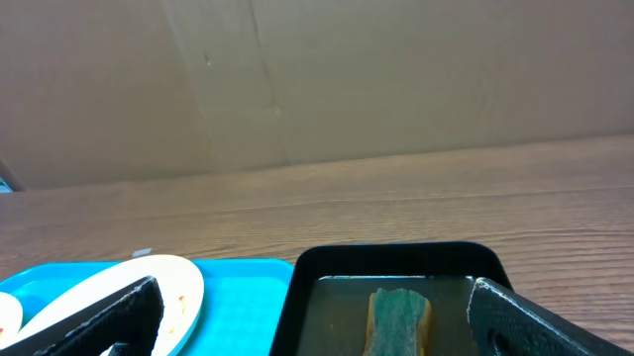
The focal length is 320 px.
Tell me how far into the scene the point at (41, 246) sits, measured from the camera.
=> 52.8cm, roughly.
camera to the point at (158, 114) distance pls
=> Approximately 64.7cm.
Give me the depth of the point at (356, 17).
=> That's 51.2cm.
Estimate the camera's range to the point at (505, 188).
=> Roughly 45.4cm.
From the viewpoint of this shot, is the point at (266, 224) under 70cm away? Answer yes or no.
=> Yes.
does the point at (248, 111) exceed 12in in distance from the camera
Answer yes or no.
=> Yes.
